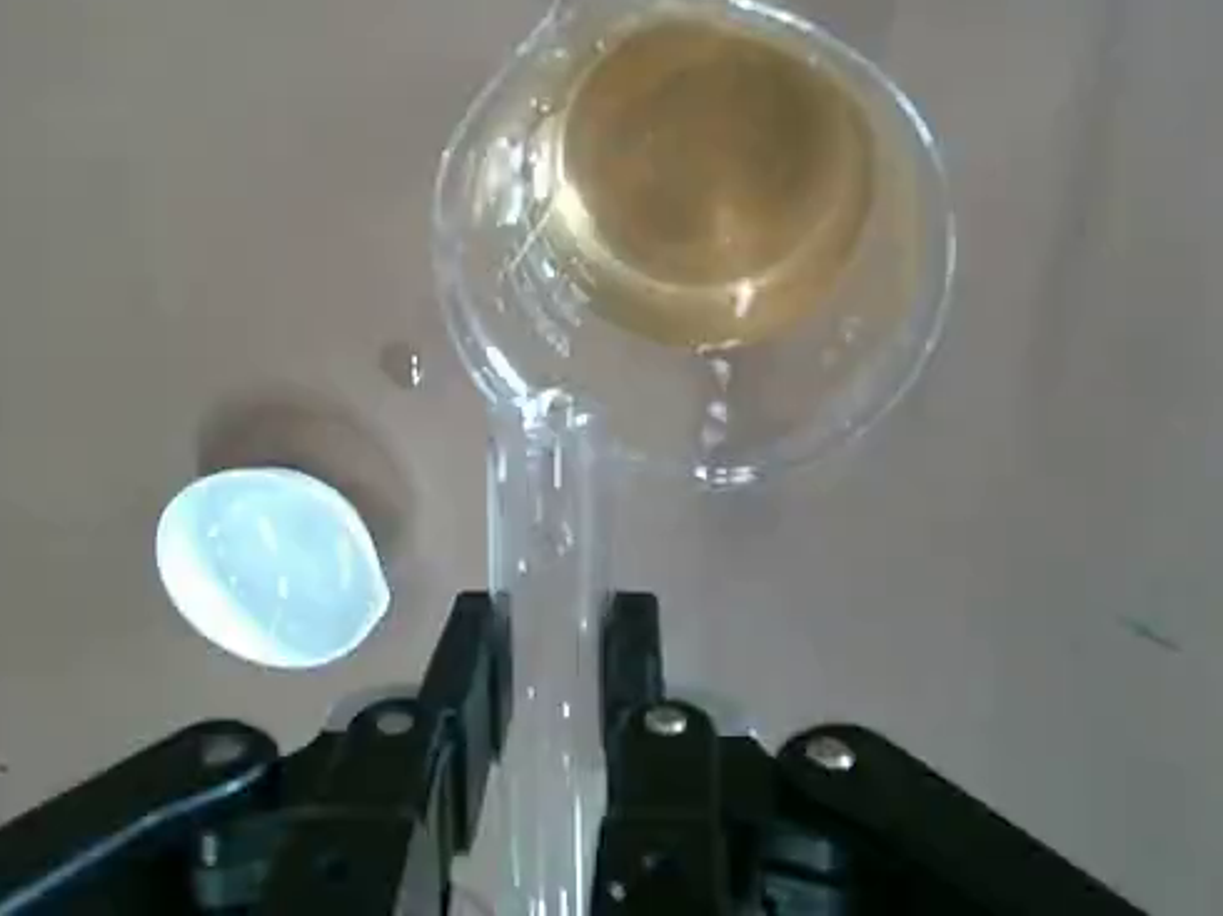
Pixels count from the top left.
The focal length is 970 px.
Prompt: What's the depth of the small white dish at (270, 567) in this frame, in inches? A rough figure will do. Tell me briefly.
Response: About 11 inches from the camera.

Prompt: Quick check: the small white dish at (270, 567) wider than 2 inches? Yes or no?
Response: yes

